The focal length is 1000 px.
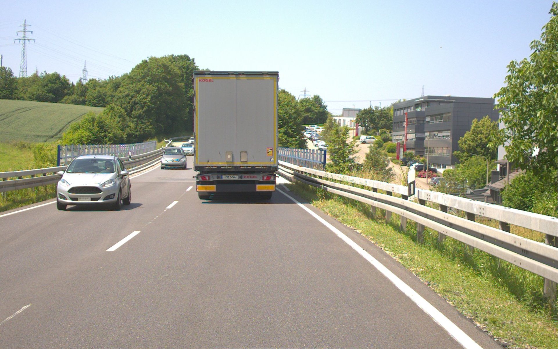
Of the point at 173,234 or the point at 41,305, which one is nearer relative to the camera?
the point at 41,305

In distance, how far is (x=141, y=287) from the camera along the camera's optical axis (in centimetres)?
1137

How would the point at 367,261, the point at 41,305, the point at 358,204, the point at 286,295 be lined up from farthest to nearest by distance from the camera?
the point at 358,204 → the point at 367,261 → the point at 286,295 → the point at 41,305

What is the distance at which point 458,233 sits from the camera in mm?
13711

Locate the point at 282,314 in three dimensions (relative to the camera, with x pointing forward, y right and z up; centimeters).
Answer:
(969, 5, -138)

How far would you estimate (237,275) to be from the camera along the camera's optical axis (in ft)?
41.4

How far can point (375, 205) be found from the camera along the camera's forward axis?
24719 millimetres

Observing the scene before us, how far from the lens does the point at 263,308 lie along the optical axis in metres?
9.84

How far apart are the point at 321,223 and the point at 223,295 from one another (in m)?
11.2

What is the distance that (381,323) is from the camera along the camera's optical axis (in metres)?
9.01

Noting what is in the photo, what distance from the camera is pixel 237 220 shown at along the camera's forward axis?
23.0 m

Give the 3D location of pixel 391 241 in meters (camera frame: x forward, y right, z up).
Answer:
(17.99, 2.07, -1.26)

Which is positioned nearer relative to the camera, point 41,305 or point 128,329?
point 128,329

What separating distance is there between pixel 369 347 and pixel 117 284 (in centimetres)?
453

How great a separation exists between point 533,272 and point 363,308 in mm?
1693

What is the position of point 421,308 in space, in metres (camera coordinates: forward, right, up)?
(9.90, 1.44, -1.36)

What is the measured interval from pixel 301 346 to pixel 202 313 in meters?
1.92

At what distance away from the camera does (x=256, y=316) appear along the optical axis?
9.43 m

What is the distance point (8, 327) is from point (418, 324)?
144 inches

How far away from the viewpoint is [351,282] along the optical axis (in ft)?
39.3

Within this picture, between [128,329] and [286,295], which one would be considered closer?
[128,329]

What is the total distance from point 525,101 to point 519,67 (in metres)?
0.79

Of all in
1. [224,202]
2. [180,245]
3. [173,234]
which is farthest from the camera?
[224,202]
